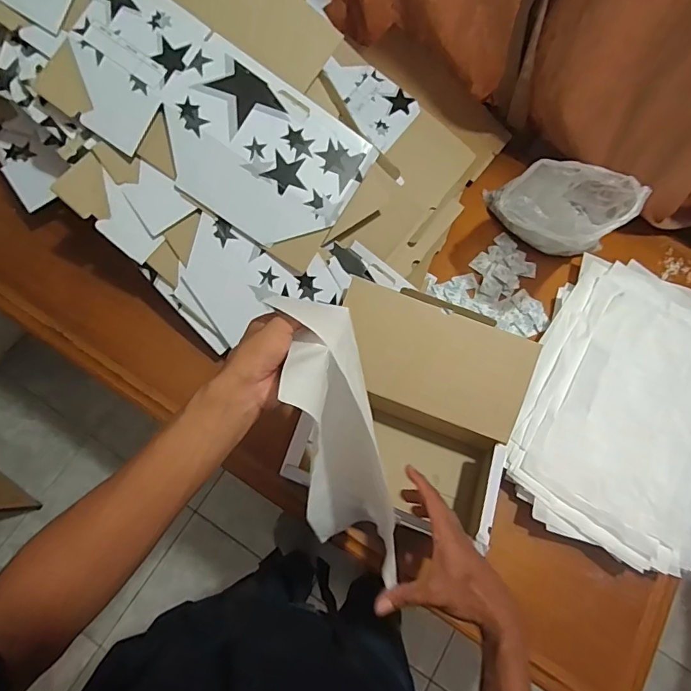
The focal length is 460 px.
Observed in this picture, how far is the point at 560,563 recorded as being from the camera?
2.212ft

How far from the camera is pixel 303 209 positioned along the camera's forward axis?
2.095 ft

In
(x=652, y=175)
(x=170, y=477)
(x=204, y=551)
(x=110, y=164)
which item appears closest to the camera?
(x=170, y=477)

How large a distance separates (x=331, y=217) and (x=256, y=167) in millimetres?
120

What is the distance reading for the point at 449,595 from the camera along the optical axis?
439 millimetres

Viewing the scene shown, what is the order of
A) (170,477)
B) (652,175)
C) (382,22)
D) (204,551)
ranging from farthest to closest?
(204,551) > (382,22) > (652,175) > (170,477)

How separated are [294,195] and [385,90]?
12.10 inches

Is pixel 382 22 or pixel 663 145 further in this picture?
pixel 382 22

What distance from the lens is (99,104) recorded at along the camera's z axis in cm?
60.5

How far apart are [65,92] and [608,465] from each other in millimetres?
923

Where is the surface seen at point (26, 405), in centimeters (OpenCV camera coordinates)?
(-99.1, 18.6, 146.6)

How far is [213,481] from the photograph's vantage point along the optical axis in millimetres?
1386

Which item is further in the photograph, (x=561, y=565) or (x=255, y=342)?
(x=561, y=565)

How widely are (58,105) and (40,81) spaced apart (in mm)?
37

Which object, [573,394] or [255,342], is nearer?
[255,342]

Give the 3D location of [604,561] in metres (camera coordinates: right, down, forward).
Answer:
(0.378, 0.313, 0.676)

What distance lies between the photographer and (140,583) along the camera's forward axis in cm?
127.7

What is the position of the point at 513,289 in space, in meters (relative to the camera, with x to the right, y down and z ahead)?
(0.293, -0.098, 0.794)

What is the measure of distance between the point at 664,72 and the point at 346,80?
1.520 feet

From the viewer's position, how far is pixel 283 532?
1.327 meters

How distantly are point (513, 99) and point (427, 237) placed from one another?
10.62 inches

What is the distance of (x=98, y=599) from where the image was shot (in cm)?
37.0

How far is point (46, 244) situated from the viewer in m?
0.800
